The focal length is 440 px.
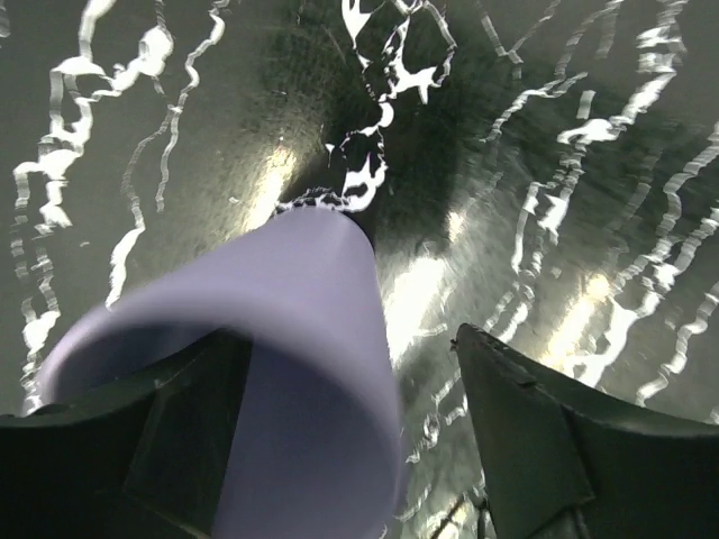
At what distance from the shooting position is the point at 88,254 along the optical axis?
0.724 ft

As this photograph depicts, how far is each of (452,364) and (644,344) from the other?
0.325ft

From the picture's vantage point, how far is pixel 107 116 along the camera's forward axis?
0.644 feet

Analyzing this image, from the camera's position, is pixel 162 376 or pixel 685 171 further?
pixel 685 171

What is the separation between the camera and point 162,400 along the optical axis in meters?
0.08

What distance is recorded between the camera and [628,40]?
0.18m

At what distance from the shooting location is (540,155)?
0.637ft

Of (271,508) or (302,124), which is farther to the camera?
(302,124)

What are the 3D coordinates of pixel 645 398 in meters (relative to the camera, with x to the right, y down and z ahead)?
(0.155, 0.068, 0.236)

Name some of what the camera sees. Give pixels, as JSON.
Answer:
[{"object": "cup", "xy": [282, 372]}]

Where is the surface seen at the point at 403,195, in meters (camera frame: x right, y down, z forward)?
(0.020, -0.036, 0.203)

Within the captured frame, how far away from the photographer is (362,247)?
0.618 feet

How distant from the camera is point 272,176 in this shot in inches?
7.98

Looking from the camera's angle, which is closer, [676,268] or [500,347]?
[500,347]

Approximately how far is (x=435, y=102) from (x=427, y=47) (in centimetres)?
2.2

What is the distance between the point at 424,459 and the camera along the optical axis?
0.26 meters

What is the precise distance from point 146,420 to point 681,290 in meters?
0.24

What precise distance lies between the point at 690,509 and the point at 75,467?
0.251ft
